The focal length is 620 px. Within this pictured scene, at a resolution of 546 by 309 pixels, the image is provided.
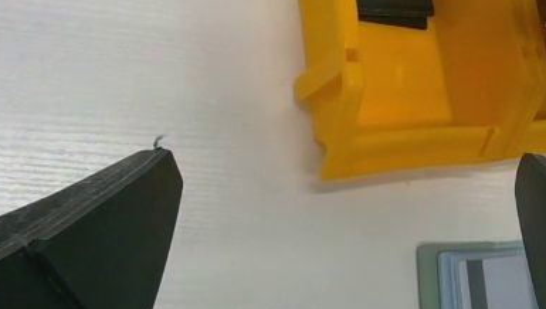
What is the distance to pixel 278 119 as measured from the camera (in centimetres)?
36.7

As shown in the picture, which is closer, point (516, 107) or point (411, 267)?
point (516, 107)

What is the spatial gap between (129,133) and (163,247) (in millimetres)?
202

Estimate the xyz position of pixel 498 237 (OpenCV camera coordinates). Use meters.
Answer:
(0.150, 0.056, 0.398)

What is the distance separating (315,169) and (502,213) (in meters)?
0.137

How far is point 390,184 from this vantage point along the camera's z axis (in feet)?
1.249

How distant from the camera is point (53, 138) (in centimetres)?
32.9

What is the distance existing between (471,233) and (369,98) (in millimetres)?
110

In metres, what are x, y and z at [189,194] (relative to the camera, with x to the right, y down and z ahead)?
(-0.043, 0.021, 0.344)

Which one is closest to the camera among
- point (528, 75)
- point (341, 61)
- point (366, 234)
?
point (341, 61)

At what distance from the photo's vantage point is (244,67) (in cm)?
36.6

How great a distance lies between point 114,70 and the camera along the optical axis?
1.128ft

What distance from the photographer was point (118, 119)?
0.340m

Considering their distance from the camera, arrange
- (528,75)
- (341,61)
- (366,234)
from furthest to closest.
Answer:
(366,234)
(528,75)
(341,61)

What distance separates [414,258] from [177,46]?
0.190m

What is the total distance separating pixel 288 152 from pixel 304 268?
67mm

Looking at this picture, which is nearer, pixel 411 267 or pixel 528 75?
pixel 528 75

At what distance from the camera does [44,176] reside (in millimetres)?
324

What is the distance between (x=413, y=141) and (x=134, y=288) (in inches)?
9.52

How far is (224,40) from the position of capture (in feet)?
1.201

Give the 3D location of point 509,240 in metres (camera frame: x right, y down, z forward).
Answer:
(0.159, 0.058, 0.400)

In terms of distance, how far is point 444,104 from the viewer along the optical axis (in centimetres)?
40.3

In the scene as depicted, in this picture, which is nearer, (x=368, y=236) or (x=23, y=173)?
(x=23, y=173)
